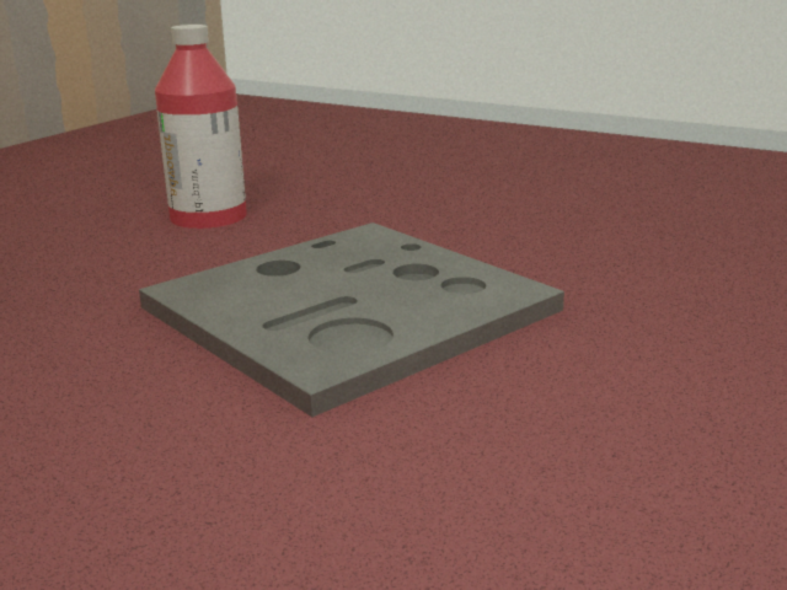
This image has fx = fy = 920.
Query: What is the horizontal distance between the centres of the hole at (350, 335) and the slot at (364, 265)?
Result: ~12.0 cm.
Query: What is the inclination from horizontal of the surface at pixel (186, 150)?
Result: ~90°.
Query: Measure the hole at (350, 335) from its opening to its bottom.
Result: ~0.5 cm.
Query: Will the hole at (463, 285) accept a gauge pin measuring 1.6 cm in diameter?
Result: Yes.
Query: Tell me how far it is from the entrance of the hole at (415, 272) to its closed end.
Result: ~0.8 cm.
